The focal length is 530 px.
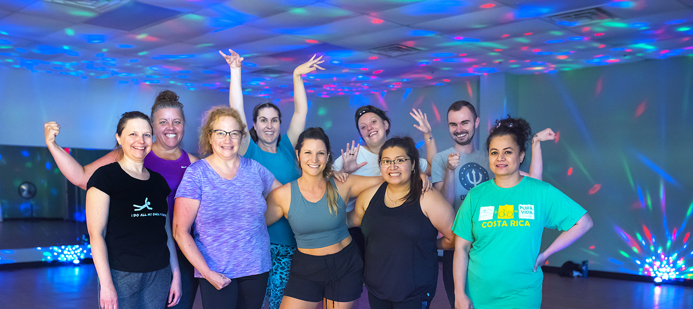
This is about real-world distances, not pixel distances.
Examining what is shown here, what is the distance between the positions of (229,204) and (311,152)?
475mm

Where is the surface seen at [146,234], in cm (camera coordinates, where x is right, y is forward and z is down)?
(-82, 218, 33)

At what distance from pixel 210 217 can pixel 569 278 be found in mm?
5789

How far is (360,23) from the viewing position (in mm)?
4648

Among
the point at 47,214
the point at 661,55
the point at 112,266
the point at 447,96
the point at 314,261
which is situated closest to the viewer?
the point at 112,266

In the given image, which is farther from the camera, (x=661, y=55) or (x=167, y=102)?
(x=661, y=55)

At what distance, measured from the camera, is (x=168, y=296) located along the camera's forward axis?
2459 millimetres

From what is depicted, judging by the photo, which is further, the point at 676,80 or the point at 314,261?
the point at 676,80

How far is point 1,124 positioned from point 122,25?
3310 mm

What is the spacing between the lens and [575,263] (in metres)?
7.07

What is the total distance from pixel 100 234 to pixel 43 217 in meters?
11.9

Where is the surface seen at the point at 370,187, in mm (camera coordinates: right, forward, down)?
(124, 2732, 167)

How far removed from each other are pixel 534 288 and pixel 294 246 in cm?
128

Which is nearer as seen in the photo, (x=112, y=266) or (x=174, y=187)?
(x=112, y=266)

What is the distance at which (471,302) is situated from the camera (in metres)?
2.29

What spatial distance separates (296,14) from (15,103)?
4.69m

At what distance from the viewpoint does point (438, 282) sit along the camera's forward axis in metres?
6.70

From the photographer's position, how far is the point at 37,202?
40.5 ft

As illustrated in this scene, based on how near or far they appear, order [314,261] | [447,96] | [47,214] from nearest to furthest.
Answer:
[314,261], [447,96], [47,214]

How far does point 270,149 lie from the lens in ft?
10.3

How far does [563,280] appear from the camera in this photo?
22.0ft

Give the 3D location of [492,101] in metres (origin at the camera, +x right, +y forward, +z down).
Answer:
(2.01, 7.34, -0.73)

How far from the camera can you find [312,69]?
3291mm
